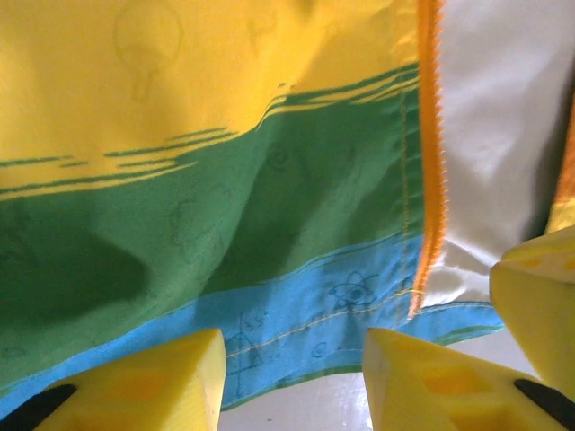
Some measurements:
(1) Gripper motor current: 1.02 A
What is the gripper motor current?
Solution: The gripper motor current is 1.02 A.
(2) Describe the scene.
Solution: A piece of fabric with yellow, green and blue bands and faint printed drawings lies on a pale surface. An orange zipper-like strip runs down its edge, next to a shiny whitish fabric. Yellow gripper fingers show at the bottom of the view.
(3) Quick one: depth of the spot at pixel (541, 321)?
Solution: around 90 mm
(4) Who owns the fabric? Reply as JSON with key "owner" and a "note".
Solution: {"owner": null, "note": "The photo can't tell who owns it."}
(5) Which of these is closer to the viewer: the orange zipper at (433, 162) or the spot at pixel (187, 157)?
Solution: the spot at pixel (187, 157)
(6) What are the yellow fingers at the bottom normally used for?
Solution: Gripping and holding objects
